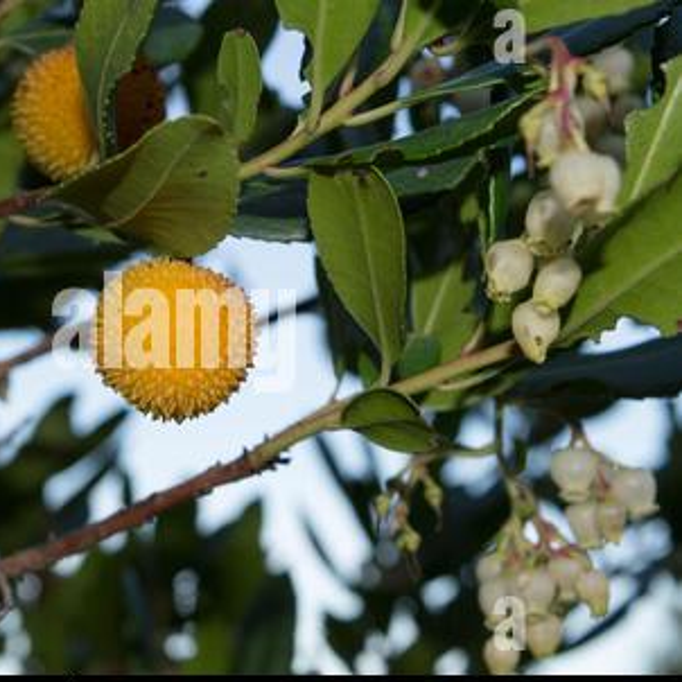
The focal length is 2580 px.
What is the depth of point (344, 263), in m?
0.348
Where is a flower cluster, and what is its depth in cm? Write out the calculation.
Position in the image: (570, 190)
Edge pixels: (522, 351), (606, 50)
Apparent size = √((606 − 522)² + (351 − 50)²) = 313 px
True size ≈ 4.0 cm
Distance from the camera = focal length × true size / apparent size = 2580 × 4.0 / 313 = 33.0 cm
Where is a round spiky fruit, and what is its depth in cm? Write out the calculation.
Position in the image: (172, 337)
Edge pixels: (100, 303), (247, 373)
Apparent size = √((247 − 100)² + (373 − 303)²) = 163 px
True size ≈ 2.2 cm
Distance from the camera = focal length × true size / apparent size = 2580 × 2.2 / 163 = 34.8 cm
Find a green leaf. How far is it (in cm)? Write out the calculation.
Position in the image: (441, 138)
Edge pixels: (305, 163), (536, 100)
Apparent size = √((536 − 305)² + (163 − 100)²) = 239 px
True size ≈ 3.1 cm
Distance from the camera = focal length × true size / apparent size = 2580 × 3.1 / 239 = 33.5 cm
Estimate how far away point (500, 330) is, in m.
0.353
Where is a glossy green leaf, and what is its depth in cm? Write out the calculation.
Position in the image: (364, 251)
Edge pixels: (342, 172), (394, 362)
Apparent size = √((394 − 342)² + (362 − 172)²) = 197 px
True size ≈ 2.6 cm
Distance from the camera = focal length × true size / apparent size = 2580 × 2.6 / 197 = 34.1 cm
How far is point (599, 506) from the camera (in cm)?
38.6
